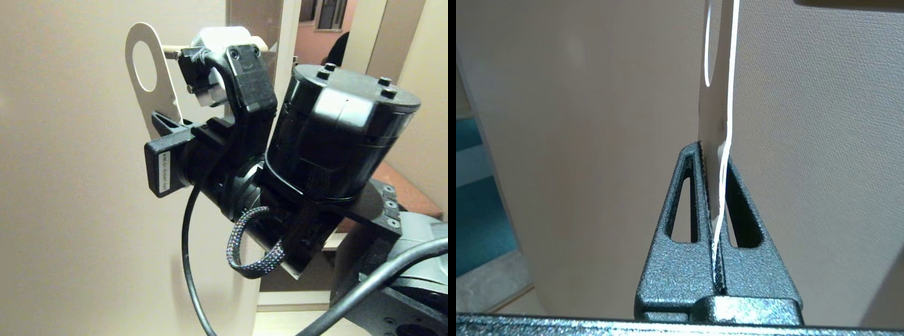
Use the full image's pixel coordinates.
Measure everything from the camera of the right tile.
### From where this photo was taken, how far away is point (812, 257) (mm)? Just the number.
244

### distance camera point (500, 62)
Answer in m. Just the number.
0.530

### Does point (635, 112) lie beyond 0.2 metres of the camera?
yes

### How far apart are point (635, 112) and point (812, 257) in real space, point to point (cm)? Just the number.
22.1

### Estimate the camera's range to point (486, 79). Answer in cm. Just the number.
61.3

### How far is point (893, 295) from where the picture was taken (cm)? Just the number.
21.1

